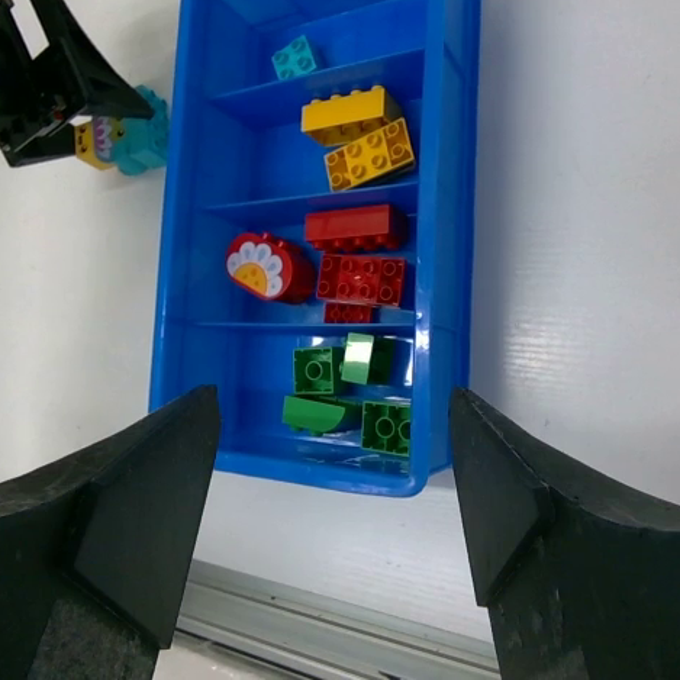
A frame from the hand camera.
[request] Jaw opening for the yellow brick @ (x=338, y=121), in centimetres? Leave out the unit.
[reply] 2.9
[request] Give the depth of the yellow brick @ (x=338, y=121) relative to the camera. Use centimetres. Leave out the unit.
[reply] 38.5
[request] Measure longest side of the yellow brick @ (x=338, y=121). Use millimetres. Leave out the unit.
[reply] 67
